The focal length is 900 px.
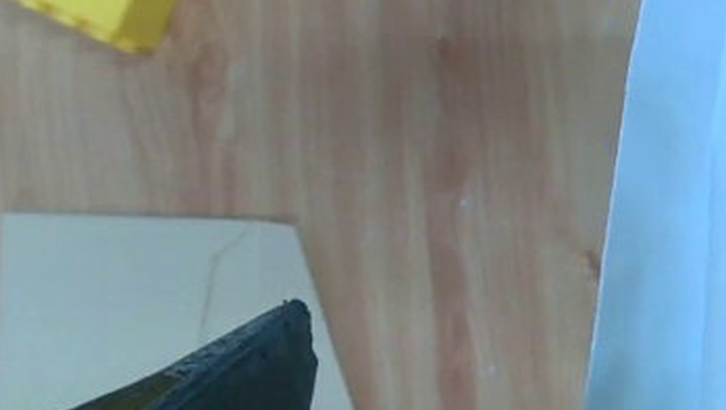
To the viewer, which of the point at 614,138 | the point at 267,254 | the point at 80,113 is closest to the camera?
the point at 614,138

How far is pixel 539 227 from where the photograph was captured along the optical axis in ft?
1.182

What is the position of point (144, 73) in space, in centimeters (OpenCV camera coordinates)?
(-8.7, -5.4, 40.6)

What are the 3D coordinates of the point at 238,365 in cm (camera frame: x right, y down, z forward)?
(-1.5, 2.1, 12.1)

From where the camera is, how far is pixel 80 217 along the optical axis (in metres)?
0.409

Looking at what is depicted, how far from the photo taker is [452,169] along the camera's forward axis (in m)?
0.370

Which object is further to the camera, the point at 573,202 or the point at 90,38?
the point at 90,38

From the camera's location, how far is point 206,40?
39.9cm

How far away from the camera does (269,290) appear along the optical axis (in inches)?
15.17

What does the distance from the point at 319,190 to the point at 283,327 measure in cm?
24.6

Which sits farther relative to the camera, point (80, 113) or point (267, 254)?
point (80, 113)

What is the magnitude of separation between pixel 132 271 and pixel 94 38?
99 mm

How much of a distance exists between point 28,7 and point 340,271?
0.174m

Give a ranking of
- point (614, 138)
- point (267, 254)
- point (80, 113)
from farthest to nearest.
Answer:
1. point (80, 113)
2. point (267, 254)
3. point (614, 138)

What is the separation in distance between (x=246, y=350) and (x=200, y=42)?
11.50 inches

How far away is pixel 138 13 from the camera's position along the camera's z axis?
1.251 feet

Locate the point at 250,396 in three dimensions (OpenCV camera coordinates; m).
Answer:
(-0.014, 0.026, 0.126)

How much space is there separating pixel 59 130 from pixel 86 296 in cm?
7.1

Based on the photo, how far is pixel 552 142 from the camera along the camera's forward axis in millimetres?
360

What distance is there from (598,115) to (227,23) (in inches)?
6.25

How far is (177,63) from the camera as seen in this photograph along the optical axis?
402mm

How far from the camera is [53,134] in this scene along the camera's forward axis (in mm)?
415
